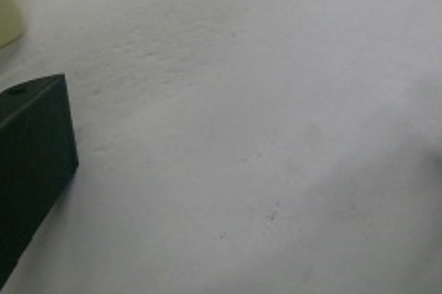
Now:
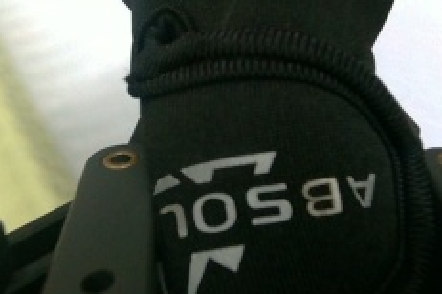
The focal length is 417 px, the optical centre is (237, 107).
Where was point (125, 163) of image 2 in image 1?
on the gripper
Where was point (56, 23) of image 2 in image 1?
out of view
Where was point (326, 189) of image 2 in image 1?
out of view
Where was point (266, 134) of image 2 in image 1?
out of view
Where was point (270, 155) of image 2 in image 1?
out of view
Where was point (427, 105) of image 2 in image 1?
out of view
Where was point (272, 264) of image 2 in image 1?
out of view
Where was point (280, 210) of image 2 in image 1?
out of view
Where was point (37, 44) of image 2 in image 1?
out of view
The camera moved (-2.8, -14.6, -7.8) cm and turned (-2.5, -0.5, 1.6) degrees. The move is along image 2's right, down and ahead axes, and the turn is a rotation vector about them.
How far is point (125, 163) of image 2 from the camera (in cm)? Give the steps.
Match in image 1: it moves with the camera, so can't triangulate
Depth: about 8.1 cm
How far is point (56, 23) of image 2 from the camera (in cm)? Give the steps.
Match in image 1: out of view, so can't triangulate
Depth: about 26.5 cm
